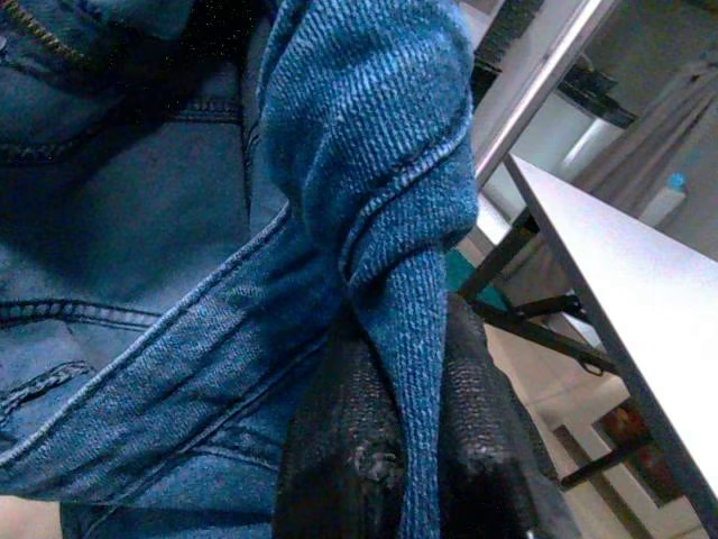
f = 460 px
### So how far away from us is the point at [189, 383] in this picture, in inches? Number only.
3.9

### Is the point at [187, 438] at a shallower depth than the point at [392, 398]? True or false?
False.

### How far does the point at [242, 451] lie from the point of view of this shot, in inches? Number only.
4.1

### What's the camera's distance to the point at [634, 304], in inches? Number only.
18.0

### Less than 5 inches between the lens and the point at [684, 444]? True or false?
False.

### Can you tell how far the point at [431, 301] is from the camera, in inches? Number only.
2.5

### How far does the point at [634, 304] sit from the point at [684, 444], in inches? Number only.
7.5

